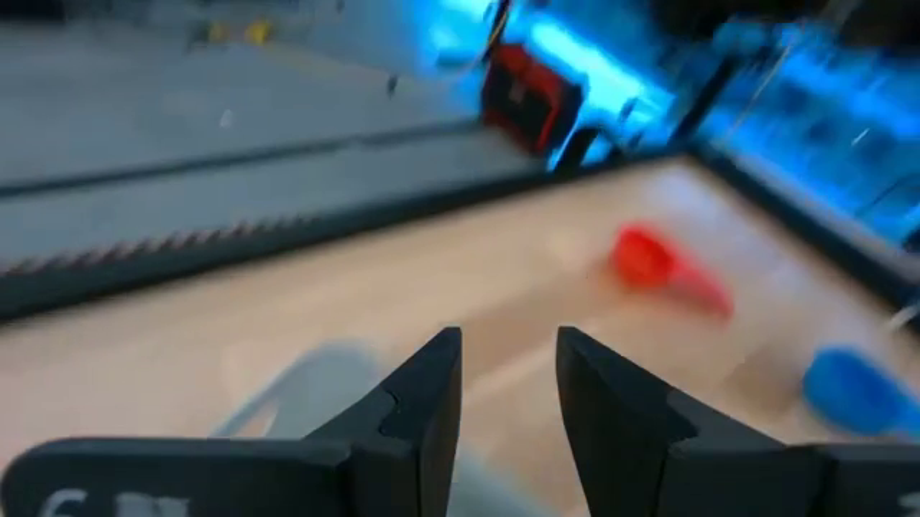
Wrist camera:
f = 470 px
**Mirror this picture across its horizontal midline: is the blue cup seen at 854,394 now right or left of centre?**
Right

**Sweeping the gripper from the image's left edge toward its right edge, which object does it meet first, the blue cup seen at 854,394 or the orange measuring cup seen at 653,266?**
The orange measuring cup

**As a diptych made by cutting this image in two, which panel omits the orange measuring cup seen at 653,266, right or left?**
Left

